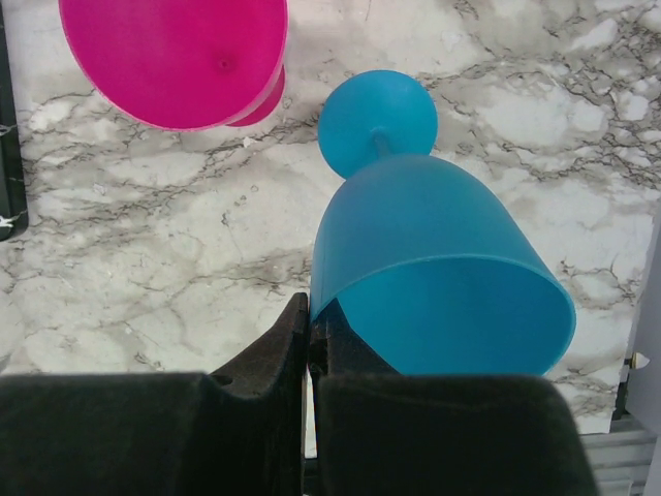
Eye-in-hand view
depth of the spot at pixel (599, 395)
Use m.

0.430

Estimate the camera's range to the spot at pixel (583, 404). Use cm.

43.1

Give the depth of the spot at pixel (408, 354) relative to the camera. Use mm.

164

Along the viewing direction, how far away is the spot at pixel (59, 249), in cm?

32.7

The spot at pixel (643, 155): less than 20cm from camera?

No

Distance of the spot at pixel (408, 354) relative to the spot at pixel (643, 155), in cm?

34.2

